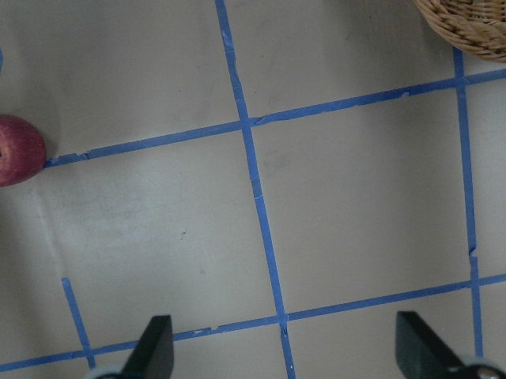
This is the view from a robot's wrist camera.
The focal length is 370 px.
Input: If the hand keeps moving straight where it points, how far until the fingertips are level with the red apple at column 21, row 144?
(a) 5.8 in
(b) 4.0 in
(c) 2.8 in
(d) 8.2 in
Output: (d) 8.2 in
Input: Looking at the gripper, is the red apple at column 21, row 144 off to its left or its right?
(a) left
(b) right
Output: (a) left
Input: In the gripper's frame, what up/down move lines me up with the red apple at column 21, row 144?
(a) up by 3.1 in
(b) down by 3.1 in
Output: (a) up by 3.1 in
